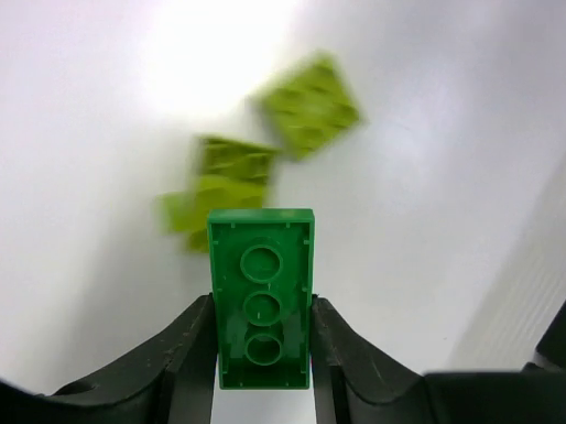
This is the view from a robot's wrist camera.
- width (the big green lego @ column 261, row 247): 3.0 centimetres.
